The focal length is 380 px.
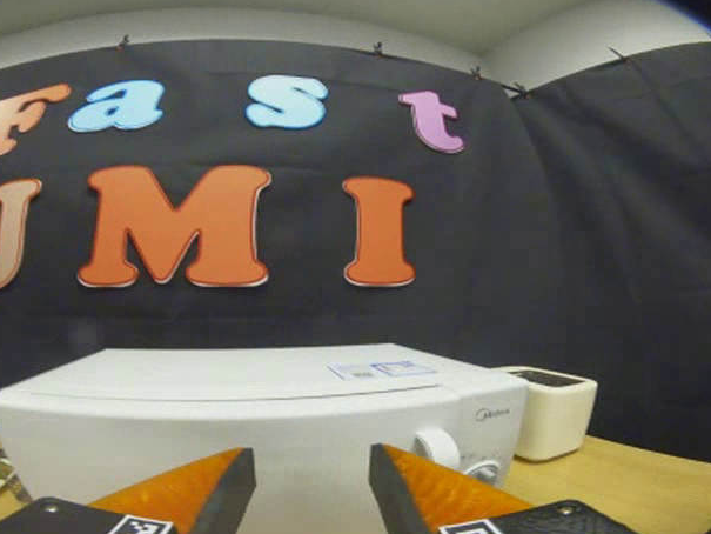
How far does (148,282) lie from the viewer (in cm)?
65.5

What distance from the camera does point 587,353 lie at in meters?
0.904

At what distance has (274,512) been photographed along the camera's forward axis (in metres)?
0.206

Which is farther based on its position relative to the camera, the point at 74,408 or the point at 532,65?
the point at 532,65

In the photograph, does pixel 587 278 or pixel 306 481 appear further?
pixel 587 278

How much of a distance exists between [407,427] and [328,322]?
0.554m

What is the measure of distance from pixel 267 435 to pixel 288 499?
64 mm

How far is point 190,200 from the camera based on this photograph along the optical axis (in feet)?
2.305

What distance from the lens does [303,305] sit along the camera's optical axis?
76.6 centimetres

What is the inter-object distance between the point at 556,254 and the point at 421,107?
25.12 inches

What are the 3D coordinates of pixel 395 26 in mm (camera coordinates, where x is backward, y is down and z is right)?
(-1680, -1522, 280)

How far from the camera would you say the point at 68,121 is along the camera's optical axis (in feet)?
2.138

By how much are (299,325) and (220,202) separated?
332mm

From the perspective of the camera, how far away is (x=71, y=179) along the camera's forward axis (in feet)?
2.020

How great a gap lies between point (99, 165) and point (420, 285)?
0.793 m

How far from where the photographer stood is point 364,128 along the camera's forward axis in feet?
2.928

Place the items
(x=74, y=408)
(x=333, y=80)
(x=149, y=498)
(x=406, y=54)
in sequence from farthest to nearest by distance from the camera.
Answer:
(x=406, y=54) → (x=333, y=80) → (x=74, y=408) → (x=149, y=498)

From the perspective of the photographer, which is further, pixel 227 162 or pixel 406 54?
pixel 406 54

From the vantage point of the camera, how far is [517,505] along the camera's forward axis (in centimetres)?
7.8

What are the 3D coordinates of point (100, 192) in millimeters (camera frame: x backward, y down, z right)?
(-632, -192, -515)

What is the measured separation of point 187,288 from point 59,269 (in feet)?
0.932

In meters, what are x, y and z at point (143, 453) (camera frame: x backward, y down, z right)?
(-0.173, 0.126, -0.125)

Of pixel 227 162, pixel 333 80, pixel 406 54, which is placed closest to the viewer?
pixel 227 162
